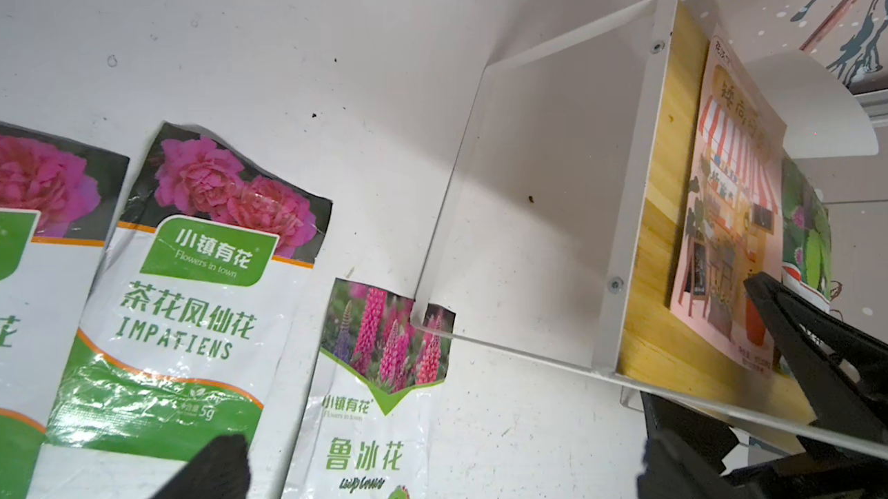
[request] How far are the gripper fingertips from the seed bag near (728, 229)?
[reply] Around 25 cm
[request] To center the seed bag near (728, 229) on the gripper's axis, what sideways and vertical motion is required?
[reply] Right by 17 cm / down by 6 cm
